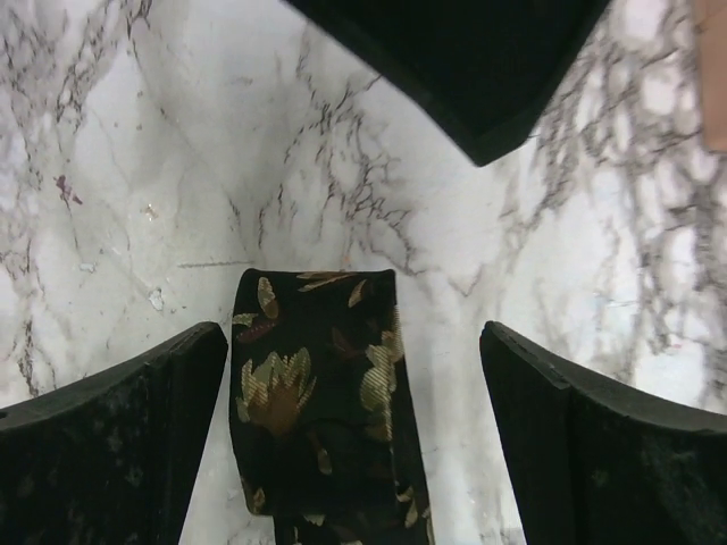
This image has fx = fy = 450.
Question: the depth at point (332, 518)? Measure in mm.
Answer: Approx. 169 millimetres.

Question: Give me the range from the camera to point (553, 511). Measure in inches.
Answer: Approx. 3.6 inches.

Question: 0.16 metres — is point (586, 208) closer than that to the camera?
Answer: No.

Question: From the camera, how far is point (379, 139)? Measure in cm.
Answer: Approx. 20.7 centimetres.

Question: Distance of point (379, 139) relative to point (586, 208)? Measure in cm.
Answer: Approx. 10.9 centimetres.

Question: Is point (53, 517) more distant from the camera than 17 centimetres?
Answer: No.

